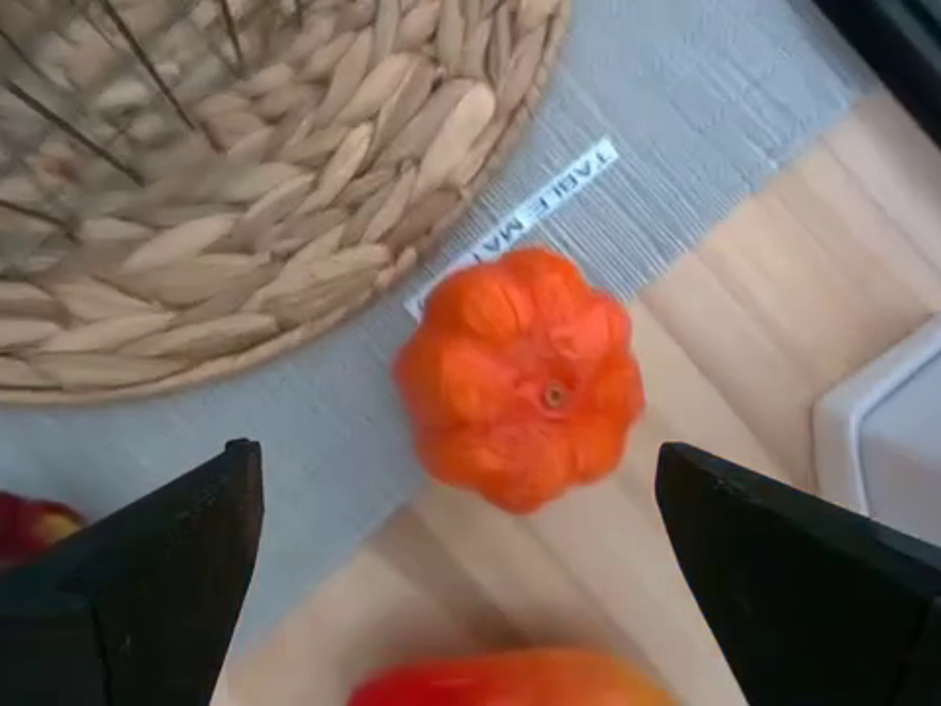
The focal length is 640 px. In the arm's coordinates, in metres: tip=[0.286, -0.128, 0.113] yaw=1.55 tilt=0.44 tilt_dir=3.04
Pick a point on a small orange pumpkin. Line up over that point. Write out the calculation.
Small orange pumpkin: pixel (518, 377)
Where the gripper would land: (435, 443)
Gap right in the image ≈ 0.023 m
Gap up in the image ≈ 0.019 m
Image right, in the arm's axes = (cos(yaw), sin(yaw)) = (cos(1.55), sin(1.55)) = (0.021, 1.000)
Image up, in the arm's axes = (-sin(yaw), cos(yaw)) = (-1.000, 0.021)
Move = gap right × image right + gap up × image up = 0.023 × (0.021, 1.000) + 0.019 × (-1.000, 0.021) = (-0.019, 0.023) m
Goal = tip + move = (0.286, -0.128) + (-0.019, 0.023) = (0.267, -0.105) m
Distance to move = √((-0.019)² + 0.023²) = 0.030 m
Lined up before moving (within 0.02 m)? 0.030 ≥ 0.02, so no
